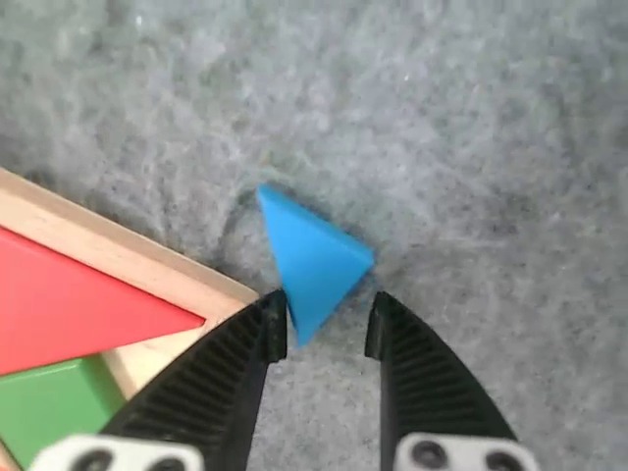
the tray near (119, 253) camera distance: 4.5in.
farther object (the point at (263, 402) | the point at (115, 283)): The point at (263, 402).
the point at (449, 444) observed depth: 2.9in.
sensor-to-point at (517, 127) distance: 4.6in.
